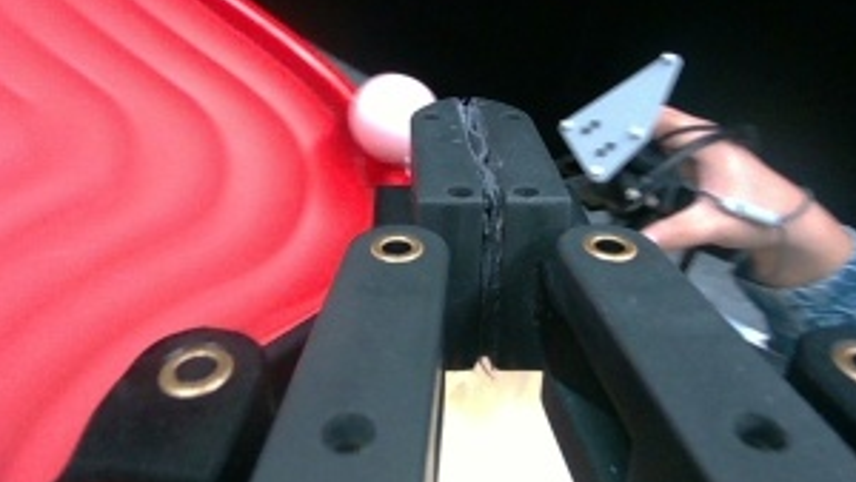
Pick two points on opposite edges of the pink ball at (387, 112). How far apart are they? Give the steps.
Actual span ≈ 3.0 cm
Endpoints: (371, 155), (402, 75)
Apparent span = √((402 - 371)² + (155 - 75)²) = 86 px
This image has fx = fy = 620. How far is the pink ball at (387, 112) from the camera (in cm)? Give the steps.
Distance from the camera = focal length × actual span / apparent span = 620 × 3.0 / 86 = 21.6 cm
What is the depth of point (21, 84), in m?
0.179
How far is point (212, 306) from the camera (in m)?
0.182
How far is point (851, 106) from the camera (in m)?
0.826
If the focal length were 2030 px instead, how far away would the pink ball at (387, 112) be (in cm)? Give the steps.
Distance from the camera = focal length × actual span / apparent span = 2030 × 3.0 / 86 = 70.8 cm
